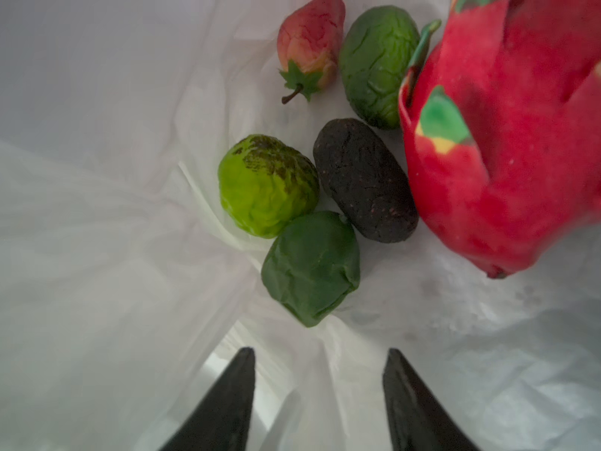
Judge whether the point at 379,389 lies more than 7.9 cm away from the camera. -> yes
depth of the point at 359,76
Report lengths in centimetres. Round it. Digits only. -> 15
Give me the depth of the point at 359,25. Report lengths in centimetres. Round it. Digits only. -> 15
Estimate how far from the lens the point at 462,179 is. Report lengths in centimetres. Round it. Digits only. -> 10
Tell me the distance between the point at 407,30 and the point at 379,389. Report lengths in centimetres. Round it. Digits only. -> 22
